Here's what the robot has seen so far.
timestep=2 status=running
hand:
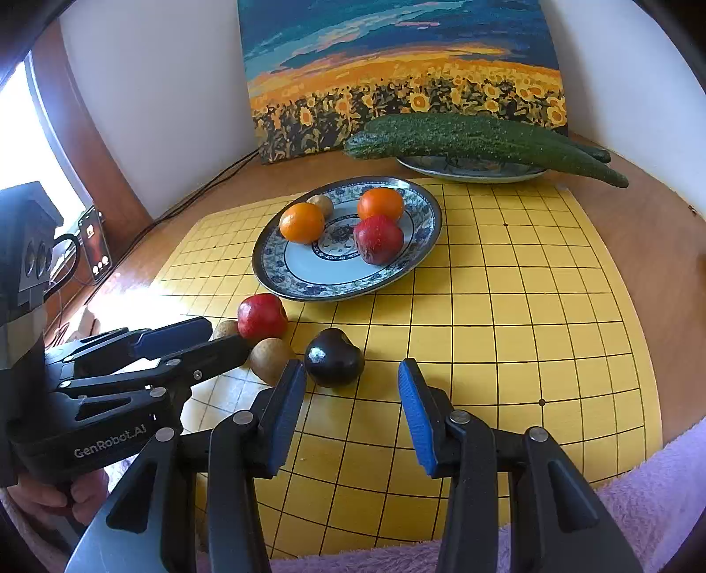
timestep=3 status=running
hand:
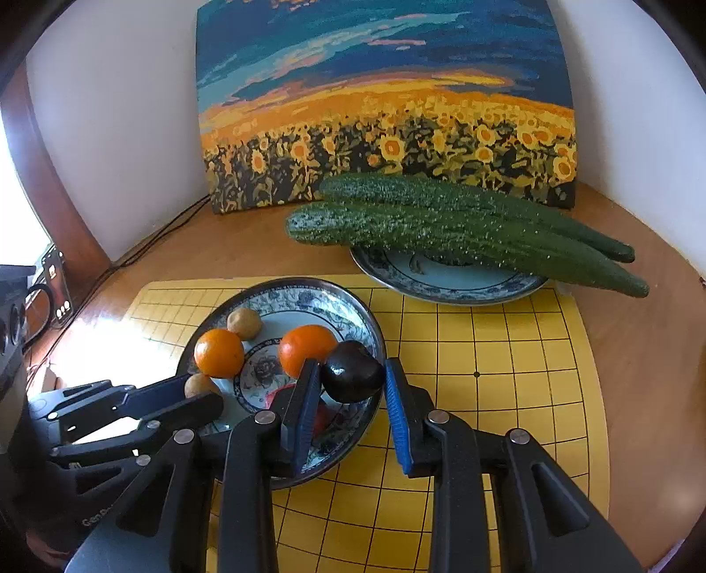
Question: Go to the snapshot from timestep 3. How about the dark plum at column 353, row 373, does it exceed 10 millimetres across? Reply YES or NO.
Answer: YES

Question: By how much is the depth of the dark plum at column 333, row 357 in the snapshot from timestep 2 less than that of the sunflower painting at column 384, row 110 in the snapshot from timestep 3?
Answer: 121 millimetres

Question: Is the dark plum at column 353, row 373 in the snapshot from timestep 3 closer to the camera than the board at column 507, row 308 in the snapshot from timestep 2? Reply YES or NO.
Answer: YES

